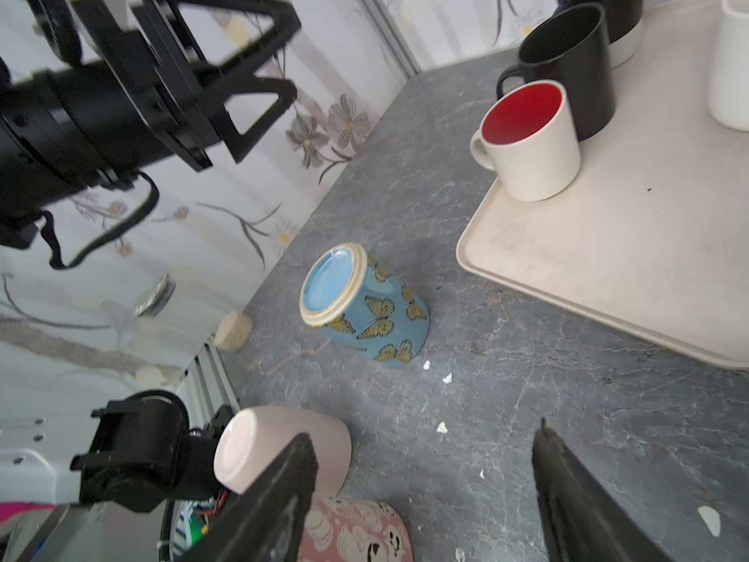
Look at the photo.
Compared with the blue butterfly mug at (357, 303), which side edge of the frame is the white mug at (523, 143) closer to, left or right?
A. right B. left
A
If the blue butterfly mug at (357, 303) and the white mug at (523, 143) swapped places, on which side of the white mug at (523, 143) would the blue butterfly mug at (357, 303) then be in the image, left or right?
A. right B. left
A
